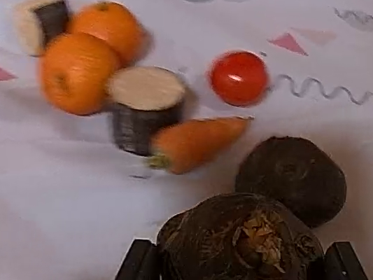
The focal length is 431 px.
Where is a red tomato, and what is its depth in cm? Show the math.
Pixel: (237, 78)
Endpoints: (226, 52), (252, 105)
Apparent size = √((252 − 226)² + (105 − 52)²) = 59 px
Physical size ≈ 3.0 cm
Depth = focal length × physical size / apparent size = 431 × 3.0 / 59 = 21.9 cm
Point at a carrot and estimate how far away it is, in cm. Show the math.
Pixel: (198, 142)
Endpoints: (195, 119), (210, 162)
Apparent size = √((210 − 195)² + (162 − 119)²) = 46 px
Physical size ≈ 1.9 cm
Depth = focal length × physical size / apparent size = 431 × 1.9 / 46 = 17.8 cm
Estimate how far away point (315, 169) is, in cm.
16.8
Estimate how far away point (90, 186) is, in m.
0.17
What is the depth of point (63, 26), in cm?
22.1
